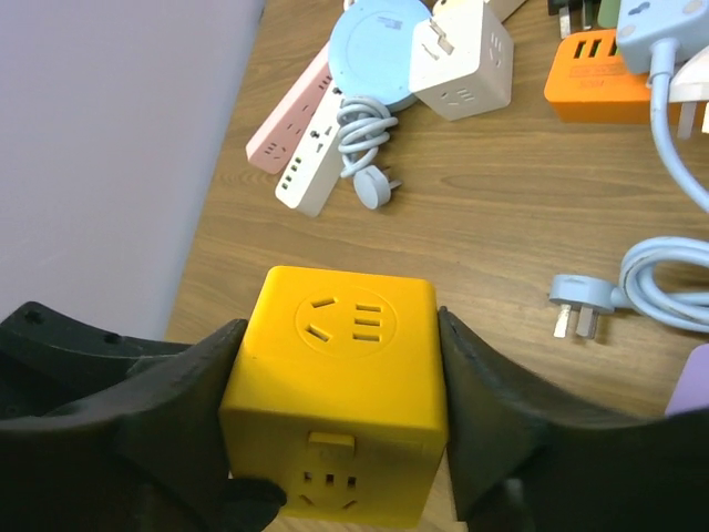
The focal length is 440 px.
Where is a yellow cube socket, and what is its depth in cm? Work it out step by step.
Location: (334, 409)
Opposite edges: (229, 385), (445, 407)
Apparent size = sqrt((445 - 229)^2 + (407 - 385)^2) = 217 px
True size: about 5.7 cm
Depth = focal length * true size / apparent size = 440 * 5.7 / 217 = 11.6 cm
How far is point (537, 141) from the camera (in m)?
0.324
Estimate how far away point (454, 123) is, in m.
0.378
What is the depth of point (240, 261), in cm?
54.9
